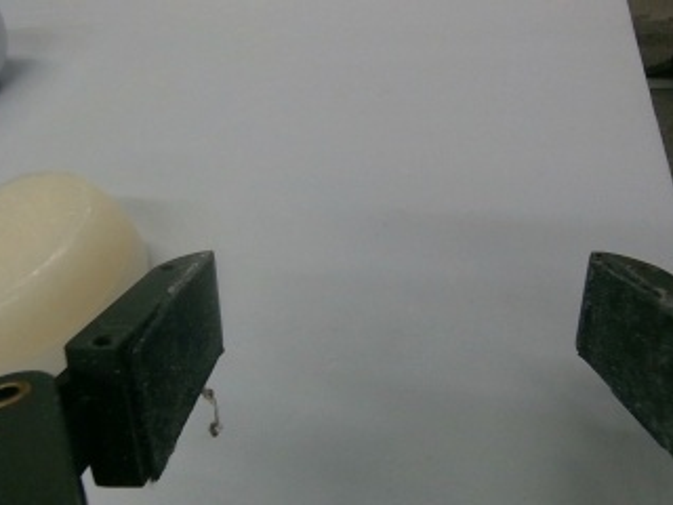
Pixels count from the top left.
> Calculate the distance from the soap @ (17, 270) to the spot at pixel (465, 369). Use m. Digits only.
0.124
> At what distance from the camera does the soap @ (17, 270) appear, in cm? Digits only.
13.1
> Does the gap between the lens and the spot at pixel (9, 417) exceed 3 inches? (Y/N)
N.
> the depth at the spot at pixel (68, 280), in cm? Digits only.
13.1
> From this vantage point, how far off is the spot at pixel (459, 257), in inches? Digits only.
5.4
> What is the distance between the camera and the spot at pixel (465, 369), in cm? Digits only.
11.5
